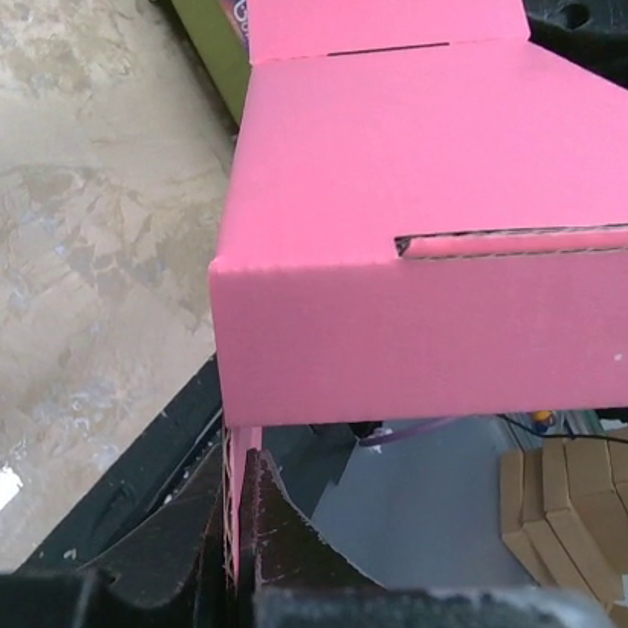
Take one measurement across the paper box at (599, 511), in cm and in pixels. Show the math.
Real size ≈ 4.8 cm
Edge pixels: (582, 518), (621, 503)
Apparent size = √((621 - 582)² + (518 - 503)²) = 42 px
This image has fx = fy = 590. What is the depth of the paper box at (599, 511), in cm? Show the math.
Distance from the camera = focal length × real size / apparent size = 590 × 4.8 / 42 = 67.4 cm
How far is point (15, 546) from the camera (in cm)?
29.9
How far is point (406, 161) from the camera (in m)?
0.097
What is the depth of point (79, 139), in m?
0.415
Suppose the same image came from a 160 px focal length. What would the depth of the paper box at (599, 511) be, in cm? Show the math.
Distance from the camera = focal length × real size / apparent size = 160 × 4.8 / 42 = 18.3 cm
